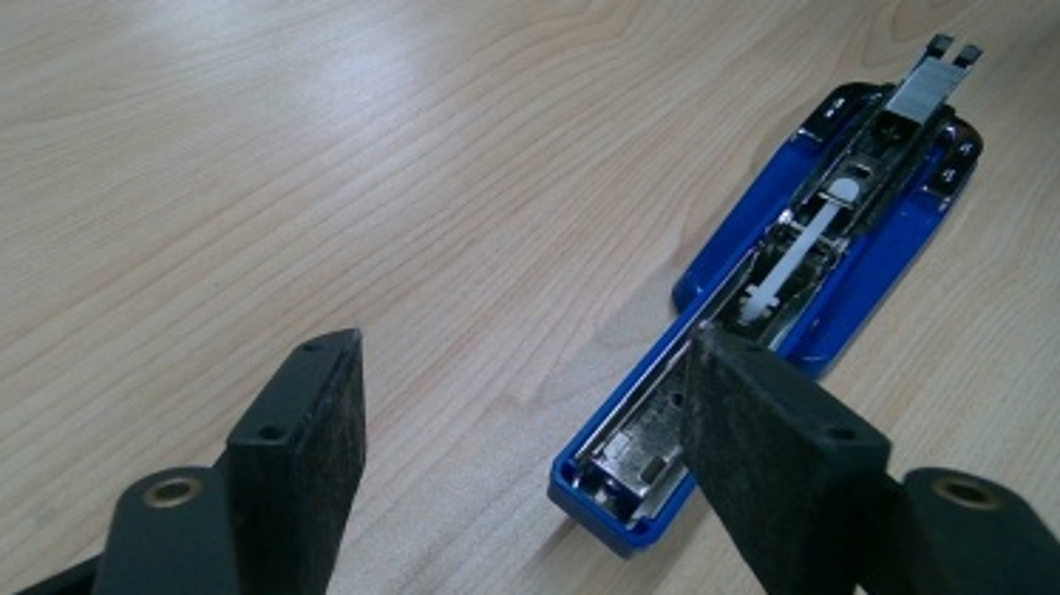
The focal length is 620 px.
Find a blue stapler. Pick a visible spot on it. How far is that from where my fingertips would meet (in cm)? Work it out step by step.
Where the fingertips would meet: at (511, 381), depth ~ 11.4 cm
Blue stapler: at (829, 228), depth ~ 17.2 cm
Ahead = object depth - fingertip depth = 17.2 - 11.4 = 5.8 cm
Right of the fingertips ~ 9.4 cm
Down from the fingertips ~ -3.9 cm
Distance = sqrt(ahead**2 + right**2 + down**2) = sqrt(5.8**2 + 9.4**2 + (-3.9)**2) = 11.7 cm
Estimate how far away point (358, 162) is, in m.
0.234
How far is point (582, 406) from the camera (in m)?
0.176
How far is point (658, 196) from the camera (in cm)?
22.2
